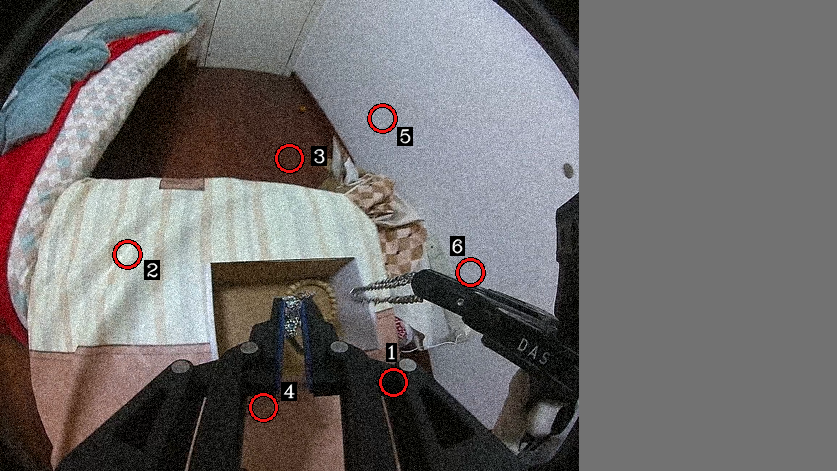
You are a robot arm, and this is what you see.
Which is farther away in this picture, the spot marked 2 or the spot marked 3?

the spot marked 3

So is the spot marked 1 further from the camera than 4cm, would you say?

yes

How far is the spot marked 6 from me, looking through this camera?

around 60cm

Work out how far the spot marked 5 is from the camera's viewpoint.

around 92cm

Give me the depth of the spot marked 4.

around 21cm

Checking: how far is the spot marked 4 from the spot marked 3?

around 114cm

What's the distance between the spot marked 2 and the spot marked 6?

around 94cm

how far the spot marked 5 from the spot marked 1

around 119cm

